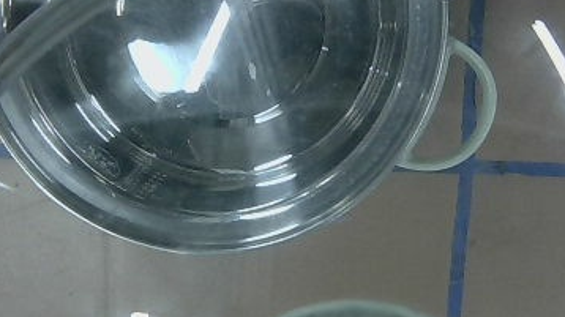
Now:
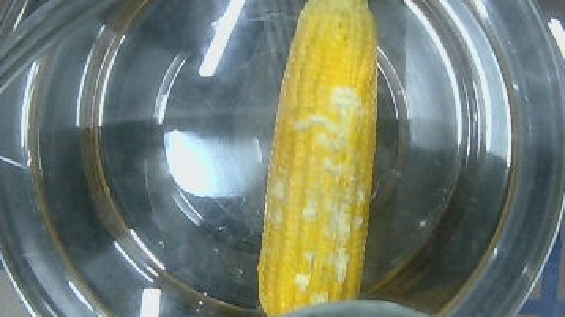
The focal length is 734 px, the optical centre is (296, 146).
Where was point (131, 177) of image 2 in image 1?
[97, 62]
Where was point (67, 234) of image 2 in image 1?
[43, 107]
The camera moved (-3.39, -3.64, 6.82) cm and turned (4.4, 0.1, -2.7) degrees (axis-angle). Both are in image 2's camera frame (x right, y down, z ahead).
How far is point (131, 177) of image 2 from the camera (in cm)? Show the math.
In image 1: (97, 62)
Lens distortion: small
With the camera's turn undone = (97, 62) rotated by (-4.4, -0.1, 2.7) degrees = (100, 109)
Disparity in y = 109 - 177 = -68 px
Pixels from centre = 109 - 146 = -37 px
Depth = (focal length * move down - pixels from centre * move ahead) / disparity = (734 * (-3.64) - (-37) * 6.82) / (-68) = (-2671.76 - (-252.34)) / (-68) = -2419.42 / (-68) = 35.6 cm
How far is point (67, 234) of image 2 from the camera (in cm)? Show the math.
In image 1: (43, 107)
Lens distortion: small
With the camera's turn undone = (43, 107) rotated by (-4.4, -0.1, 2.7) degrees = (43, 151)
Disparity in y = 151 - 234 = -83 px
Pixels from centre = 151 - 146 = 5 px
Depth = (focal length * move down - pixels from centre * move ahead) / disparity = (734 * (-3.64) - 5 * 6.82) / (-83) = (-2671.76 - 34.1) / (-83) = -2705.86 / (-83) = 32.6 cm
